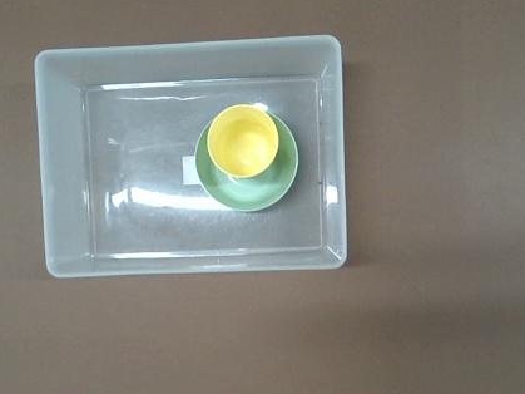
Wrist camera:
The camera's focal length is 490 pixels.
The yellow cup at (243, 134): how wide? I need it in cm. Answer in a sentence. To grasp the yellow cup at (243, 134), the gripper must open about 7.1 centimeters.
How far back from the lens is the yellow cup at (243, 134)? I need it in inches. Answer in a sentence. The range from the camera to the yellow cup at (243, 134) is 19.8 inches.
